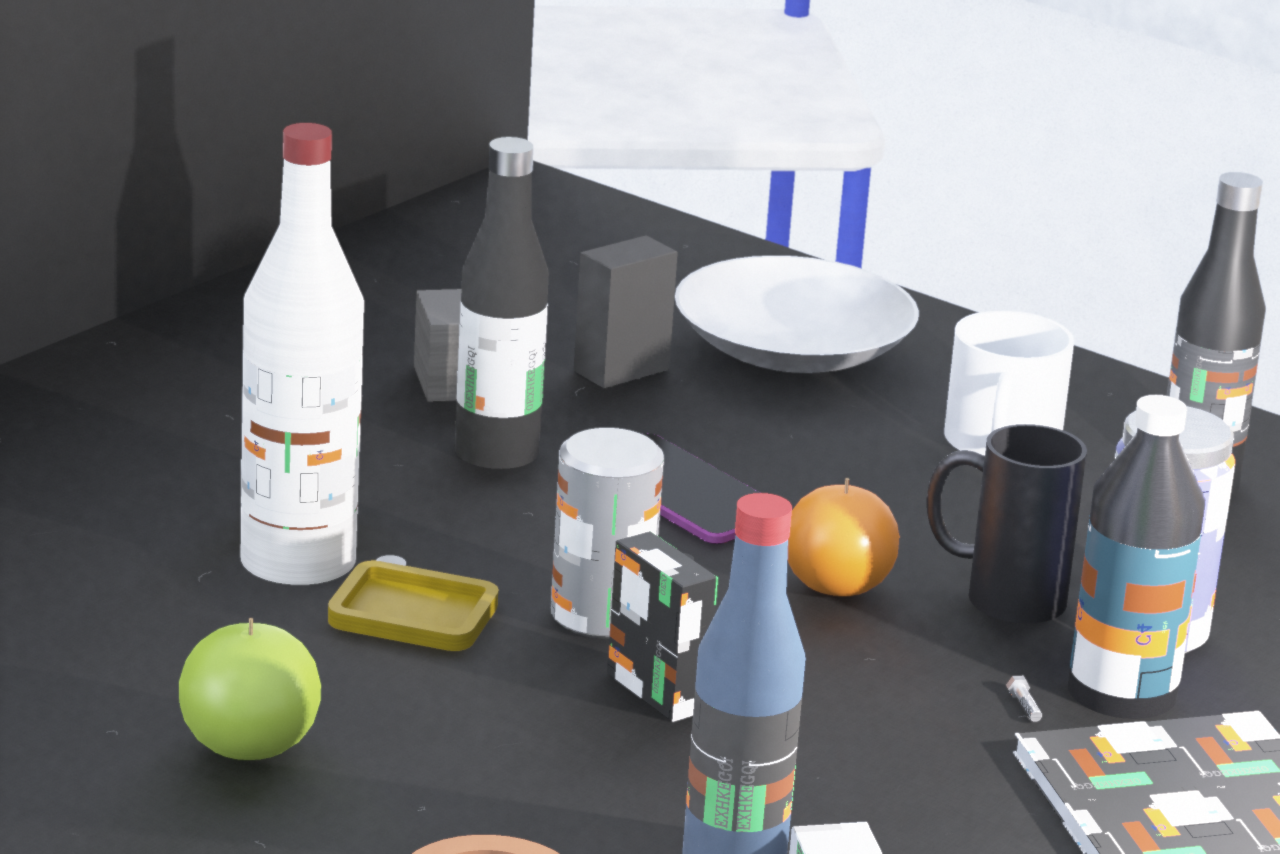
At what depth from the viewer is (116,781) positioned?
2057 millimetres

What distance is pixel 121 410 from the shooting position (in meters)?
2.505

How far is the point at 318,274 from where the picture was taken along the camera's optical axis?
2208 mm

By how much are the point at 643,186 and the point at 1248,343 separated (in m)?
2.243

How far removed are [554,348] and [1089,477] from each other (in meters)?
0.422

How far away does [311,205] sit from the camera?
2.197 metres

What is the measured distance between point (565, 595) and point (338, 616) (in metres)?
0.145

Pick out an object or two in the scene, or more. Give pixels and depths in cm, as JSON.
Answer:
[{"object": "bottle", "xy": [1223, 317], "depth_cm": 242.4}, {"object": "bowl", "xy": [796, 312], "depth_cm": 272.2}]

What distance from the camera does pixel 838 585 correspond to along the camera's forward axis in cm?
229.0

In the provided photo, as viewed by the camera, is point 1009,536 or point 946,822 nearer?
point 946,822

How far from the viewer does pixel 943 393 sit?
261.8cm

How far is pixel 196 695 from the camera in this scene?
2.053 meters

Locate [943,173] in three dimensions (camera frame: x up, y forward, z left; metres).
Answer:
(0.342, 4.735, -0.410)

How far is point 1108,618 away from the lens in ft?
7.127

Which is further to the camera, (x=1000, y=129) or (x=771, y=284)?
(x=1000, y=129)

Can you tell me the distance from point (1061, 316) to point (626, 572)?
223.2 cm

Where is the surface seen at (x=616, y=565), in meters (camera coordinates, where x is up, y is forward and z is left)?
(-0.086, 2.171, 0.015)

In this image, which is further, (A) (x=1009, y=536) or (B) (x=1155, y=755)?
(A) (x=1009, y=536)
